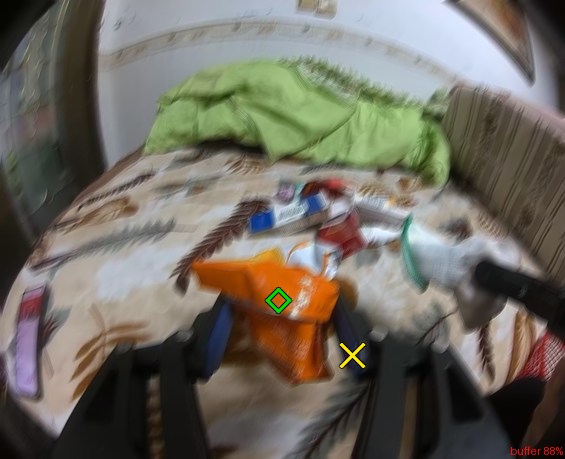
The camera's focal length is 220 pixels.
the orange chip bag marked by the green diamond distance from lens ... 8.2 cm
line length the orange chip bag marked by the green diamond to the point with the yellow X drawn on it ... 3.6 cm
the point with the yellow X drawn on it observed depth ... 7.0 cm
